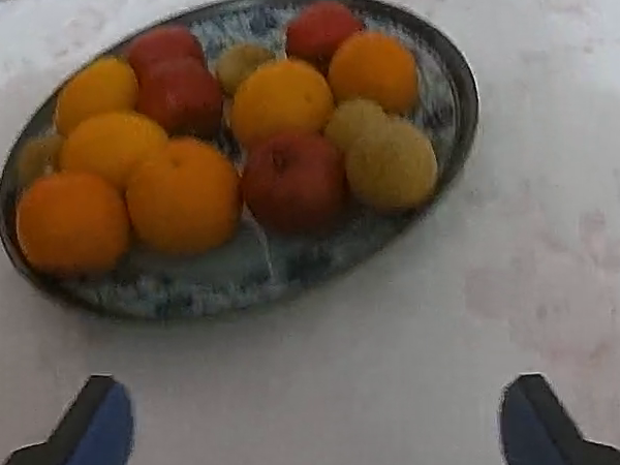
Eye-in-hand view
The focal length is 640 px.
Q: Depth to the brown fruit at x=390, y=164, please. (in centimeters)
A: 16.9
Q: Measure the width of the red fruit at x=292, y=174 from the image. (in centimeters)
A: 2.9
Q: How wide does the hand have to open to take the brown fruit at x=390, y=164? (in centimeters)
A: 2.5
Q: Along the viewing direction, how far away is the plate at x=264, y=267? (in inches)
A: 7.3
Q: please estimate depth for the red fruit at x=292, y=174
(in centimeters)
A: 17.2
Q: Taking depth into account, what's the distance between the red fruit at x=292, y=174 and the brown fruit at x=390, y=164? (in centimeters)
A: 2.6
